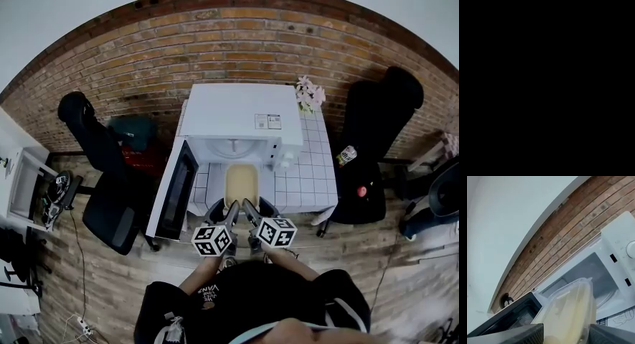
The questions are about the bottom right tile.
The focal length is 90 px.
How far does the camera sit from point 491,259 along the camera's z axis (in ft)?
3.940

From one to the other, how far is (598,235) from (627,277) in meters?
0.139

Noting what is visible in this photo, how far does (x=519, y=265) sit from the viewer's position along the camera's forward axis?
1.107m

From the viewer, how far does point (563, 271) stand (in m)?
0.296

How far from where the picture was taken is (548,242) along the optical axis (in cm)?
84.4

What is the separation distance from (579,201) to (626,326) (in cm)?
79.7

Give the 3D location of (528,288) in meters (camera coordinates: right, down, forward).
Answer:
(-0.293, 0.352, 1.105)

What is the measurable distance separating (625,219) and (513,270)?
1249 millimetres

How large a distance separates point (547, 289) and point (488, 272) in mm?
1344

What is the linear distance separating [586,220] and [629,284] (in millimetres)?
573

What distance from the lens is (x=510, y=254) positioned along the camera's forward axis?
94.1 centimetres

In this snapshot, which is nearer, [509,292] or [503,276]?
[503,276]

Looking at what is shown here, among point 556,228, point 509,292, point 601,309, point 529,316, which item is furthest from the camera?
point 509,292

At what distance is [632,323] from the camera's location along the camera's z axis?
0.153 meters

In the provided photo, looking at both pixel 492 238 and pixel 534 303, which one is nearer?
pixel 534 303

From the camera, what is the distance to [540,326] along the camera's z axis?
8.0 centimetres

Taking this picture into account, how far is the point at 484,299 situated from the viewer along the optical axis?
1.796 meters

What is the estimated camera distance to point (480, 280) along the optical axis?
5.465 ft

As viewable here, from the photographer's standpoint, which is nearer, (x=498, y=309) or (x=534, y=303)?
(x=534, y=303)

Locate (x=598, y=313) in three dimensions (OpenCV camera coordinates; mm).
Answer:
(159, 178, 249)

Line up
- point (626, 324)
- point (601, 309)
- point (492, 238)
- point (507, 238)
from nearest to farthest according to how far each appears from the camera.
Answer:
point (626, 324)
point (601, 309)
point (507, 238)
point (492, 238)

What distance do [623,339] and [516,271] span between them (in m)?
1.239

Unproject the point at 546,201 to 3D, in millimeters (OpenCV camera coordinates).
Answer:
(-40, -424, 641)
